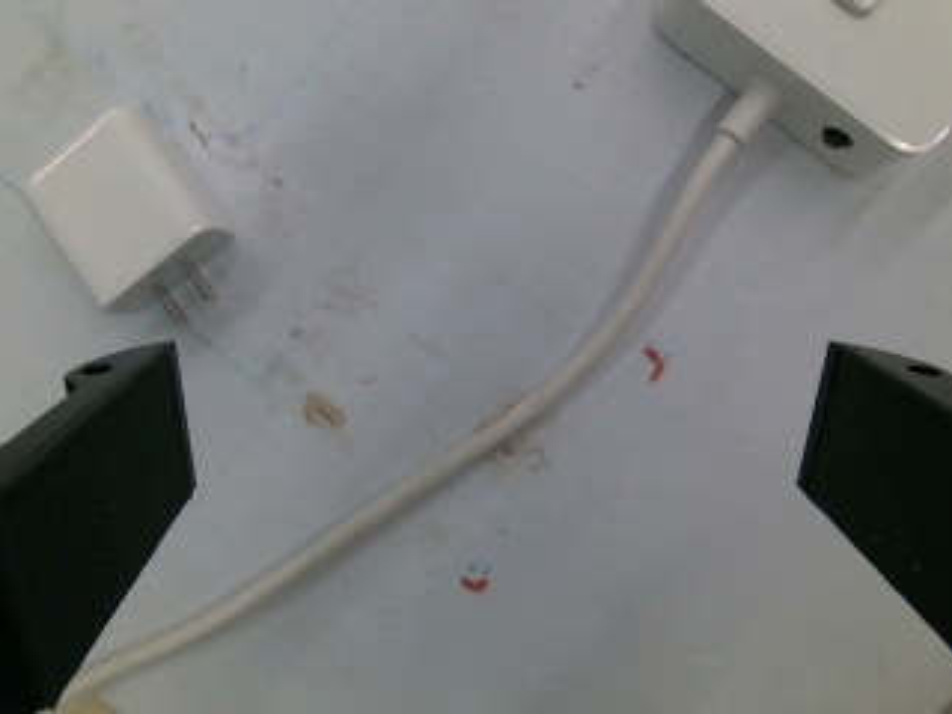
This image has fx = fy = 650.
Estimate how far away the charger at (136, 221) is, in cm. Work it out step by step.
Actual span ≈ 4.8 cm
Opposite edges: (71, 267), (193, 182)
Span in pixels = √((193 − 71)² + (267 − 182)²) = 149 px
Distance from the camera = focal length × actual span / span in pixels = 650 × 4.8 / 149 = 20.9 cm
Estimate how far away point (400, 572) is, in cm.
22.7
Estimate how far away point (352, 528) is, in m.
0.225
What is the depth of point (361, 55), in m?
0.218
